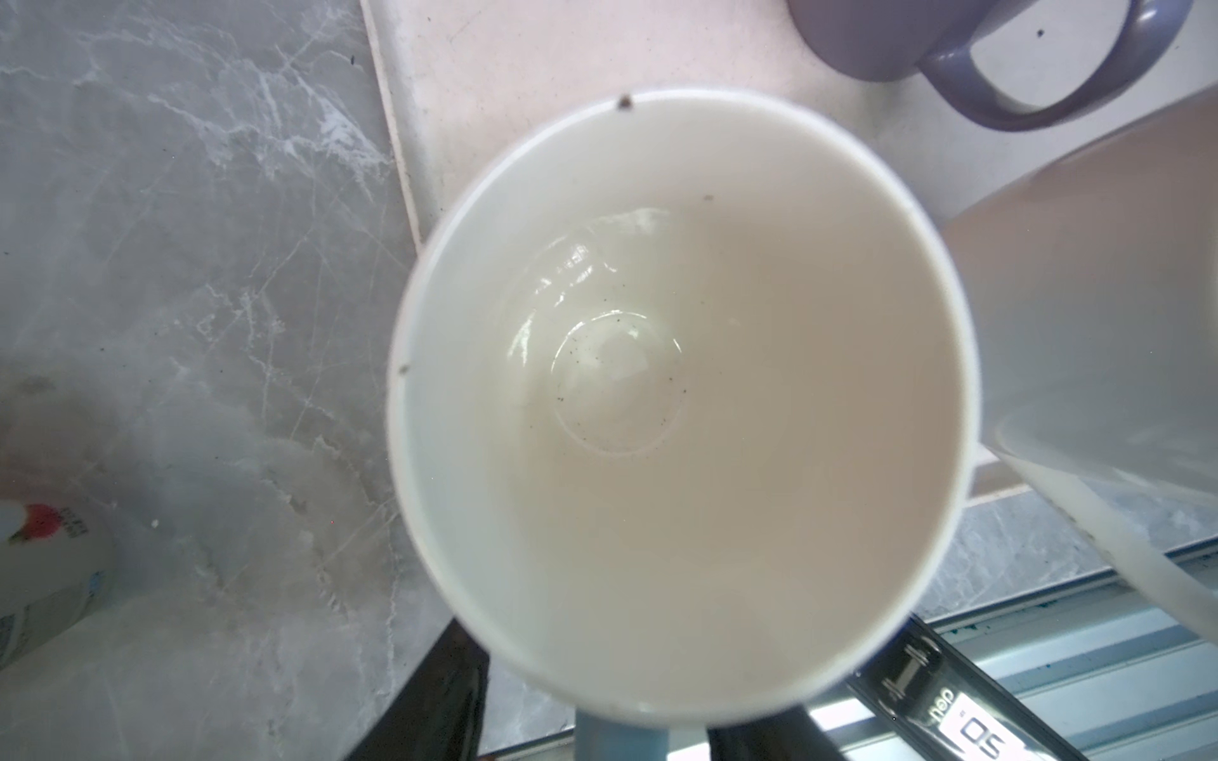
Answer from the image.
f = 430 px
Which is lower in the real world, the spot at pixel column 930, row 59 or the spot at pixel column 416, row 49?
spot at pixel column 416, row 49
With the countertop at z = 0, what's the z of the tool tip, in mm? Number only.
73
